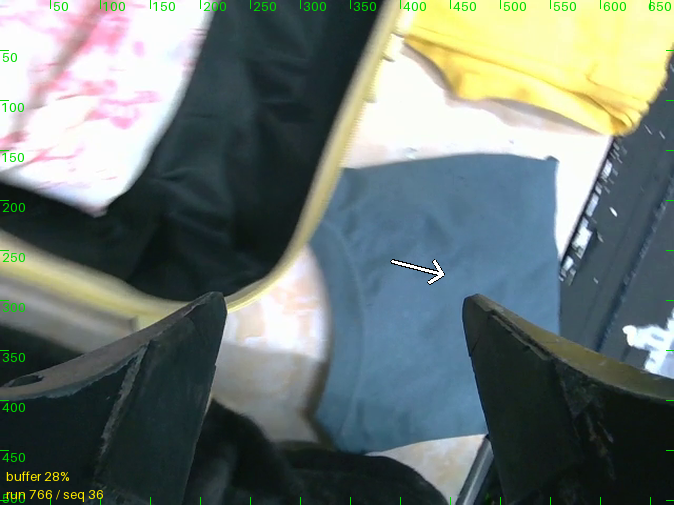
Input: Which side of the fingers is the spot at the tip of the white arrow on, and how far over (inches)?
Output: Right by 3.1 inches.
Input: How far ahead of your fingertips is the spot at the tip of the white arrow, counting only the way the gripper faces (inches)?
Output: 4.7 inches.
